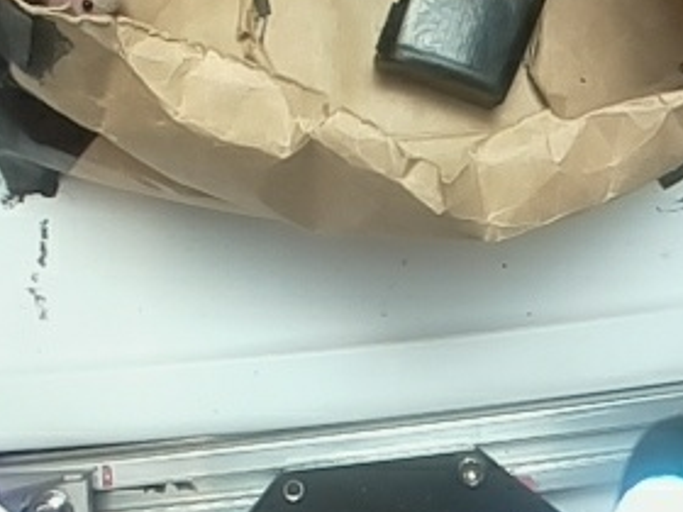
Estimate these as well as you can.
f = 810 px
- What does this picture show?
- It shows a crumpled brown paper bag with a black object inside it, on a white surface beside a metal rail.
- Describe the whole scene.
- An open brown paper bag with a crumpled rim fills the top of the view, and a shiny black object sits in it. Below it is a white surface with a few dark specks and marks. Along the bottom runs a silver metal rail with a black plate and screws, and a bright light glows in the lower right corner.
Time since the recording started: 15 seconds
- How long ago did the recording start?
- The recording started 15 seconds ago.
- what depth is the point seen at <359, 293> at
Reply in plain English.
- The camera is separated from the point seen at <359, 293> by 11.4 inches.
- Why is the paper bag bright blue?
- It isn't blue; it's brown.
